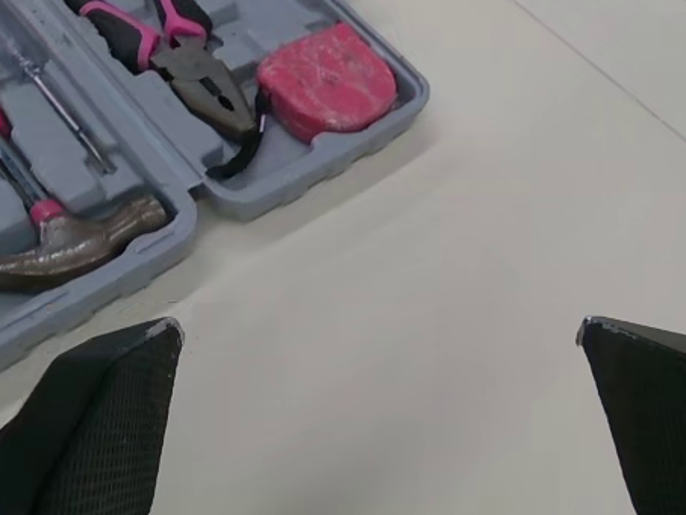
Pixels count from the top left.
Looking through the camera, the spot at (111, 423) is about 70 mm away.
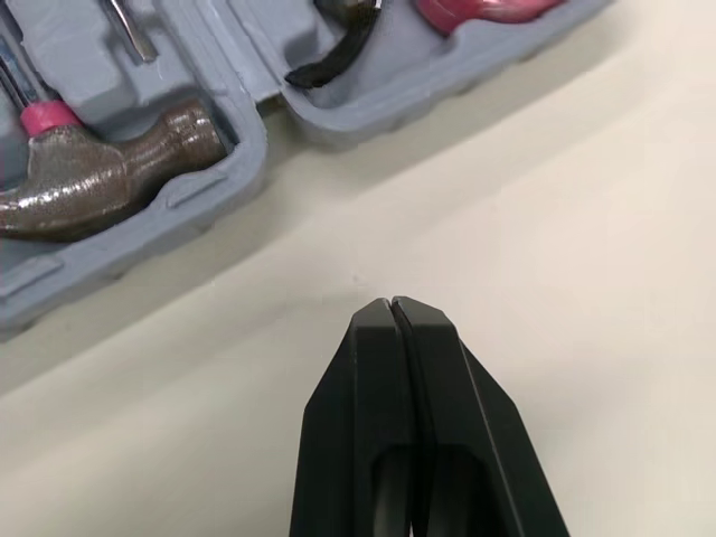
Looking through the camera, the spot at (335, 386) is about 69 mm away.
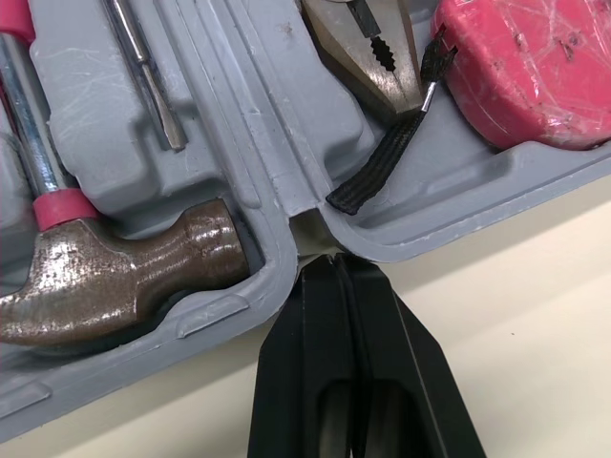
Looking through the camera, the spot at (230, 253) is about 84 mm away.
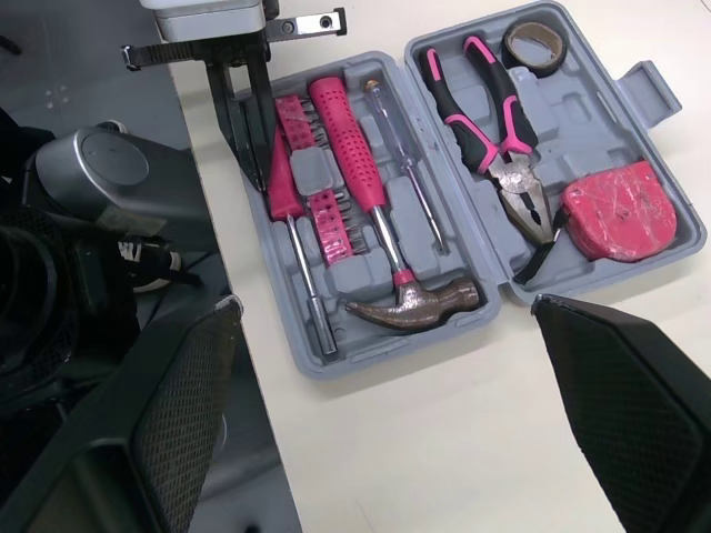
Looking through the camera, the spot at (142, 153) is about 397 mm away.
